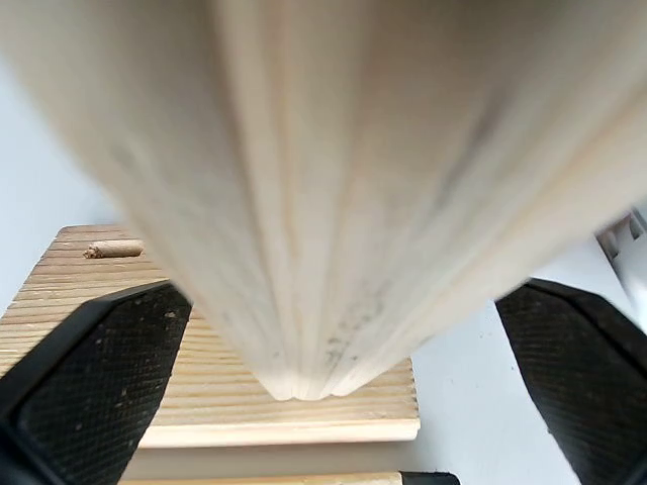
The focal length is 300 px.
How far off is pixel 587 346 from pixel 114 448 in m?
0.10

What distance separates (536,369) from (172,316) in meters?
0.09

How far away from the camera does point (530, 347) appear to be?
0.08 meters

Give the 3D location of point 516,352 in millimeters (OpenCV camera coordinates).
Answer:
(49, 24, 83)

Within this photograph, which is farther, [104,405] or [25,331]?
[25,331]

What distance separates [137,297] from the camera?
0.07 meters

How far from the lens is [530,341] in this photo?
78mm

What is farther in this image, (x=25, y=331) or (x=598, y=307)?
(x=25, y=331)

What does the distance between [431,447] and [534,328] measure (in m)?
0.10

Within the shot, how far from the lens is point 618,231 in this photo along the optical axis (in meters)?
0.23

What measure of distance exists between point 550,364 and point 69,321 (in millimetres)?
105

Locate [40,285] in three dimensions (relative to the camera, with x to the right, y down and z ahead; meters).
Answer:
(-0.134, 0.011, 0.140)

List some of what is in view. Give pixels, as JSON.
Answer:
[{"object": "small peg", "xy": [114, 250]}]

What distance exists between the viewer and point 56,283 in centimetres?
14.2

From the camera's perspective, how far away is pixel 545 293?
0.239ft

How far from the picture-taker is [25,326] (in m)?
0.13

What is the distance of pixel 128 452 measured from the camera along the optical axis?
0.07 meters
